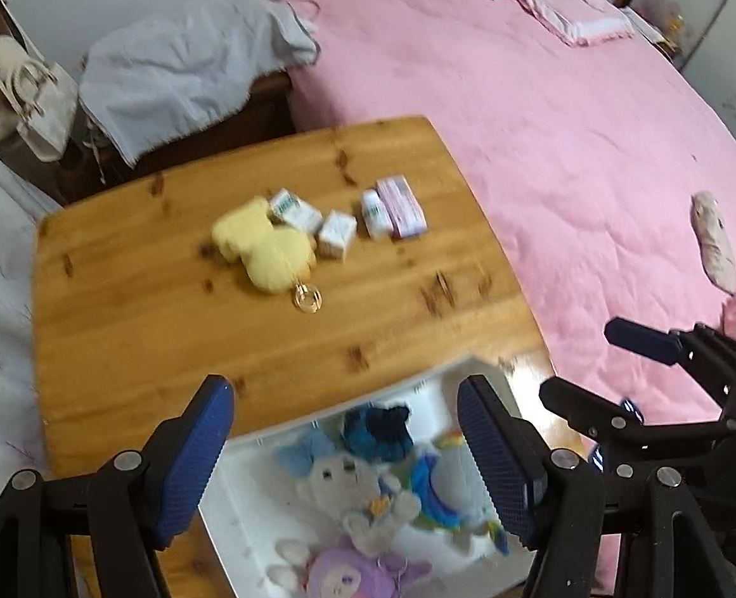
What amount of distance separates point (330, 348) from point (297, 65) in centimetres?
69.7

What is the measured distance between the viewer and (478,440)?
0.096 meters

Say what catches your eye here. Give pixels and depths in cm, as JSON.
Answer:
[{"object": "wooden table", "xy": [151, 320], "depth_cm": 42.1}, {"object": "white bear", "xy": [347, 491], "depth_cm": 32.8}, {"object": "white tray", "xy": [246, 542], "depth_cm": 34.4}, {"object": "purple plush", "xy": [344, 586], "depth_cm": 29.1}, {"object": "yellow plush", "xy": [265, 248], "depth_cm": 41.2}, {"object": "pink bed", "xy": [563, 124], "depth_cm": 80.5}]

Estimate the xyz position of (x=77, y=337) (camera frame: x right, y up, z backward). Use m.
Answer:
(-0.373, -0.056, -0.398)

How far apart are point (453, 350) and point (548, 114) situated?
708mm

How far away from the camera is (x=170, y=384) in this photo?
15.70 inches

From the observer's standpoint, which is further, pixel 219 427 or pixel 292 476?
pixel 292 476

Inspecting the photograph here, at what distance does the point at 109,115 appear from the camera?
617 mm

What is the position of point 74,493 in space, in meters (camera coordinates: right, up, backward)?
(-0.065, -0.046, -0.061)

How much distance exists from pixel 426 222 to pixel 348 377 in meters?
0.229

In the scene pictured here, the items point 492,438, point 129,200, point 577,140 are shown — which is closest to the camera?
point 492,438

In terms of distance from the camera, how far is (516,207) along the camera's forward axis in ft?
2.258

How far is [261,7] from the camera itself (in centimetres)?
67.8

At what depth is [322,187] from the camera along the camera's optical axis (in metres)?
0.510

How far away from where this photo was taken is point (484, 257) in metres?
0.498

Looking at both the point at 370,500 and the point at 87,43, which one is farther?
the point at 87,43

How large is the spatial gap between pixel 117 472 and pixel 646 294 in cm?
88.3

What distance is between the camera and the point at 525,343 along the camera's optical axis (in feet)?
1.520
